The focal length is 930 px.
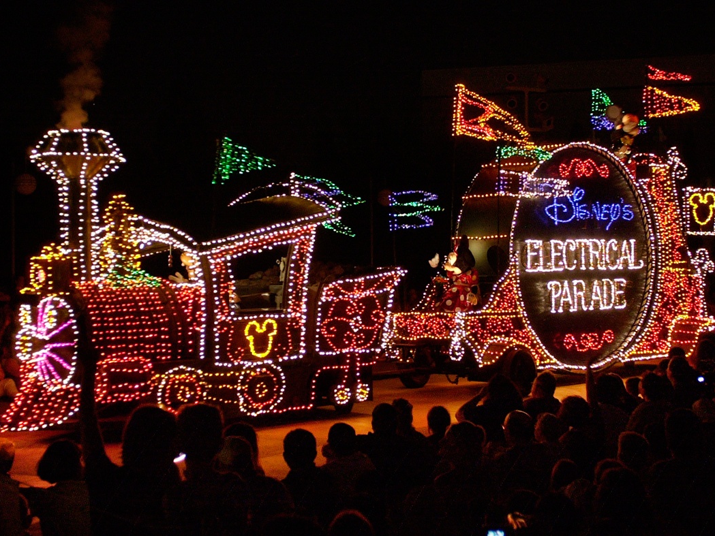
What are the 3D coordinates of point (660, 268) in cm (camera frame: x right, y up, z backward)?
(469, 0, -1445)

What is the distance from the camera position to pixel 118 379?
9987 millimetres

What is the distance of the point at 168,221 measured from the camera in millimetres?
11018

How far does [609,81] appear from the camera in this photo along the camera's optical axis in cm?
2968

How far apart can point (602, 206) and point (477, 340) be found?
301cm

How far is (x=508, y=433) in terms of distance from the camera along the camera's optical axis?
5702 millimetres

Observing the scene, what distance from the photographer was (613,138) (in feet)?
49.9

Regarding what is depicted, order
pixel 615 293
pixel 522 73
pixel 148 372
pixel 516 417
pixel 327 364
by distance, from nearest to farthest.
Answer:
pixel 516 417
pixel 148 372
pixel 327 364
pixel 615 293
pixel 522 73

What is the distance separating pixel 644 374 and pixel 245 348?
5272 millimetres

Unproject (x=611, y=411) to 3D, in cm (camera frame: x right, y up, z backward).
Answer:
(190, -107, -695)

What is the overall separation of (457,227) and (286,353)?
15.8 feet

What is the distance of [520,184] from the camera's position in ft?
44.4

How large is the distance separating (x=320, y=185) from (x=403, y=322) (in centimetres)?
242

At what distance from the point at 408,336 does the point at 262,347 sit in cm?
337

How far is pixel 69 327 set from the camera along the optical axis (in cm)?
995

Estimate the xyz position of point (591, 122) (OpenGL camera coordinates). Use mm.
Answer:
(3947, 2462, -15730)

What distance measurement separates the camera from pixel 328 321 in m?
11.8

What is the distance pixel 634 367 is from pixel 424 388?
418cm

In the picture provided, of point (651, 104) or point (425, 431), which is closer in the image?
point (425, 431)

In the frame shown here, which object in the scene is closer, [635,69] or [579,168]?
[579,168]

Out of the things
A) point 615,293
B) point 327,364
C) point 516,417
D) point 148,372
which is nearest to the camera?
point 516,417

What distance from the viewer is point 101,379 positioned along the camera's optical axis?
9.92m
